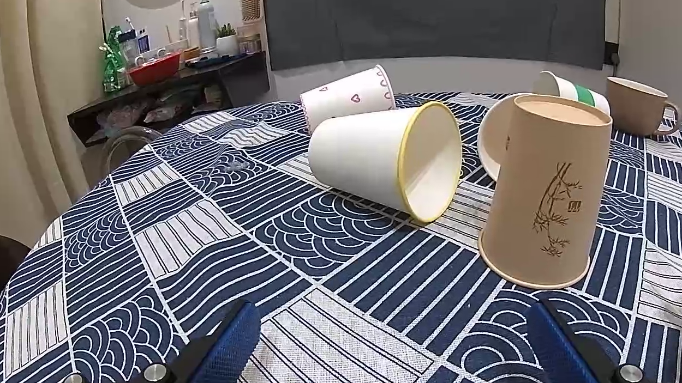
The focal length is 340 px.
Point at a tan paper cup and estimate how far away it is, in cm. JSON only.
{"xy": [546, 196], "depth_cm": 14.3}
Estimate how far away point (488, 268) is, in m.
0.178
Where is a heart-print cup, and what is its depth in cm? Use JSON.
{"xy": [347, 102], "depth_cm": 32.4}
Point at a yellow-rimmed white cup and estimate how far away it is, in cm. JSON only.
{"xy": [387, 158], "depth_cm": 18.5}
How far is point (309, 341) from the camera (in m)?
0.140
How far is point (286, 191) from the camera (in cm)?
26.0
